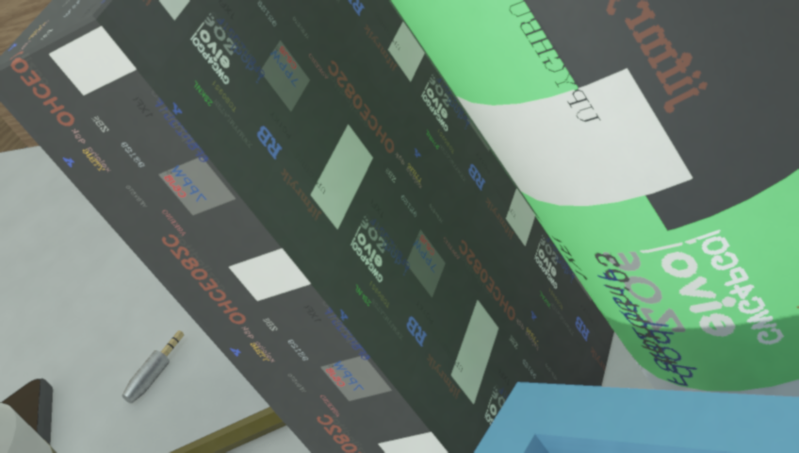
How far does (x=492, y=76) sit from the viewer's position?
242mm

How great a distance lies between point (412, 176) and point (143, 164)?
7.6 centimetres

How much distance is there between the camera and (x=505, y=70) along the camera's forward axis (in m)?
0.24

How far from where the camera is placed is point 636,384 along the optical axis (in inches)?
14.07

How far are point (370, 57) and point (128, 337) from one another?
31.1 cm

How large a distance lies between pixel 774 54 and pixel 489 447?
9.1 centimetres

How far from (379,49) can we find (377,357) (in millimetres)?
81

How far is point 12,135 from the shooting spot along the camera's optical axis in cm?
407.6

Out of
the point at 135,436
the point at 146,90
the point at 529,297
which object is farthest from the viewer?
the point at 135,436

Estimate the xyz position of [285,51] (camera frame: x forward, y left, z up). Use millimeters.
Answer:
(285, 25, 39)

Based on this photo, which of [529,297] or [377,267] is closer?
[377,267]

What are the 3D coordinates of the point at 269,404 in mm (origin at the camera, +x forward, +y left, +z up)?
(301, 31, -42)

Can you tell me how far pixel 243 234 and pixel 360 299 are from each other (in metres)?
0.03

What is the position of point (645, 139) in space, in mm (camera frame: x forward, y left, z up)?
(237, -46, 16)

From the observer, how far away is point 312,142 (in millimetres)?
284

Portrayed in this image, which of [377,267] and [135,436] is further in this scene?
[135,436]

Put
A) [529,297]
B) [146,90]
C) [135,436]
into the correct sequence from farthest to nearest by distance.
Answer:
1. [135,436]
2. [529,297]
3. [146,90]

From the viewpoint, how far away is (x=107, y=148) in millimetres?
261

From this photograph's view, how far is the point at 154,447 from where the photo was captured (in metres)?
0.49

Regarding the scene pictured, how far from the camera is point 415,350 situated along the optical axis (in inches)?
11.59

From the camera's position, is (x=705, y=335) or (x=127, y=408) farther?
(x=127, y=408)

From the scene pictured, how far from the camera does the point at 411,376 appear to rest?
29.0 centimetres

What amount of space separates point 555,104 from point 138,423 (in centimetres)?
32.4
